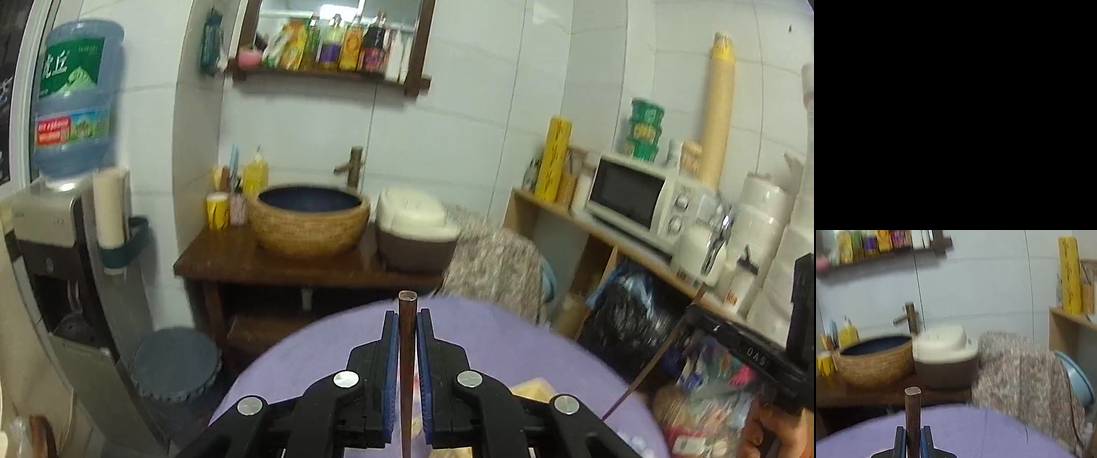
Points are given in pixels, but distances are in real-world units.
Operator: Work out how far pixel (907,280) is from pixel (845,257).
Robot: 0.346 m.
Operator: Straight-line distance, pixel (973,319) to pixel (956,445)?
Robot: 0.822 m.
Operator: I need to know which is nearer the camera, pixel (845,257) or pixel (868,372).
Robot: Pixel (868,372).
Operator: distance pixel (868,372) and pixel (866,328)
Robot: 0.465 m.
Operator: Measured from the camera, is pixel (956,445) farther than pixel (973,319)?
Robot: No.
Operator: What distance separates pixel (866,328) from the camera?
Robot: 1.244 m.
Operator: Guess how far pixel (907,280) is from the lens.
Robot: 1.187 m.
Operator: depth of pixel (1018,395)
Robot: 0.806 m.
